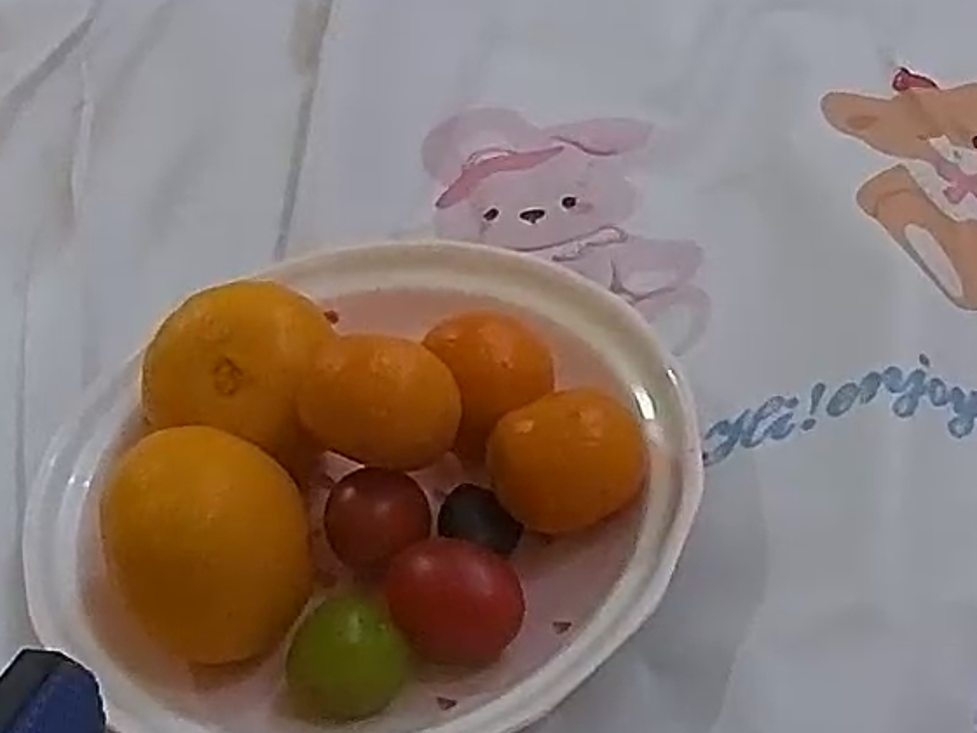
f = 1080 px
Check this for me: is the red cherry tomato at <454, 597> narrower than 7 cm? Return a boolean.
True

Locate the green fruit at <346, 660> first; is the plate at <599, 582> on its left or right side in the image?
right

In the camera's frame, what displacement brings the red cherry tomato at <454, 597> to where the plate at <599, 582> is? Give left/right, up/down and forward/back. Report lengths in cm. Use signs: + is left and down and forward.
[-3.7, -0.1, +1.4]

